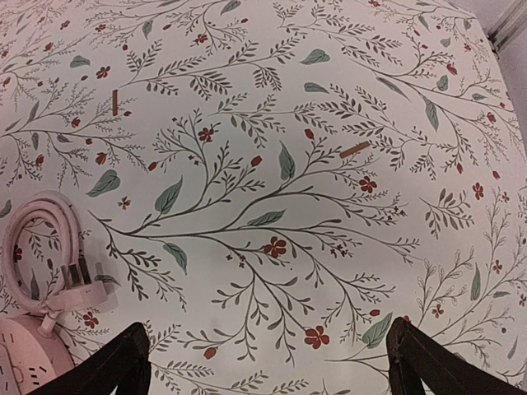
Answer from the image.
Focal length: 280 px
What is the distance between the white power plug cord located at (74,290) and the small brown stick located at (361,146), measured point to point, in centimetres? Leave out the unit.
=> 25.1
